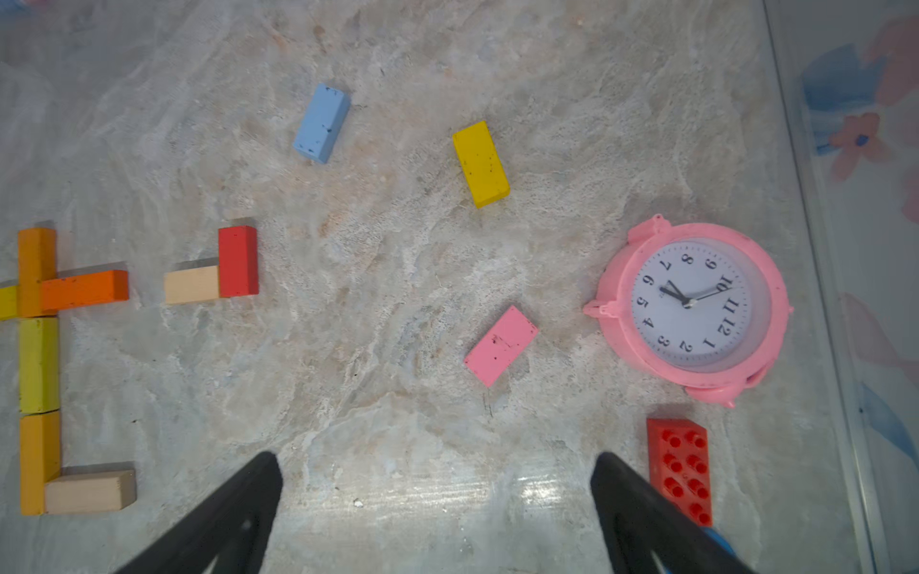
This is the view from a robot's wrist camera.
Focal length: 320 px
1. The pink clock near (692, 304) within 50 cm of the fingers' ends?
yes
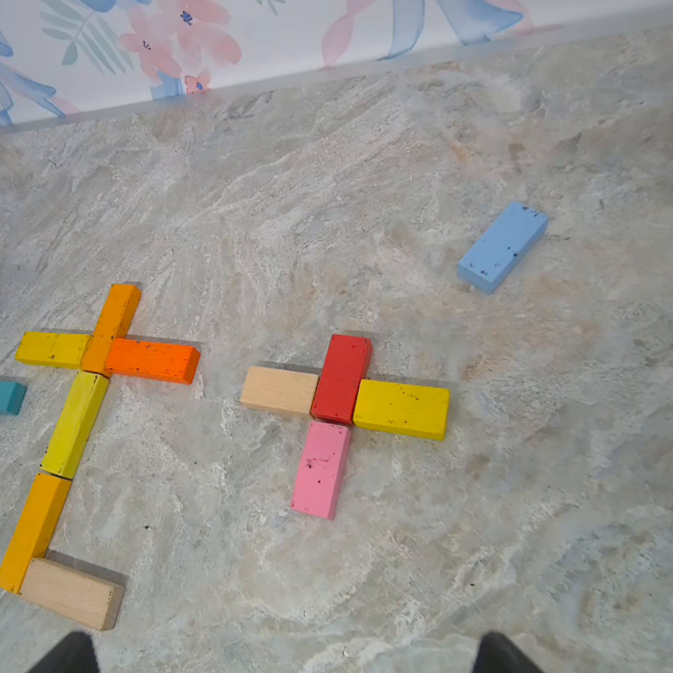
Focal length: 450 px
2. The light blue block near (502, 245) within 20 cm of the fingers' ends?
no
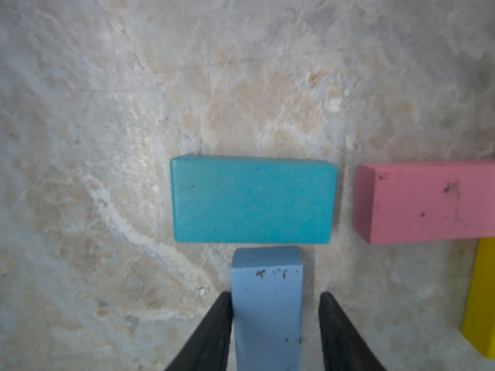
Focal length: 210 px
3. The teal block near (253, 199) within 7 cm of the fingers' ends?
yes
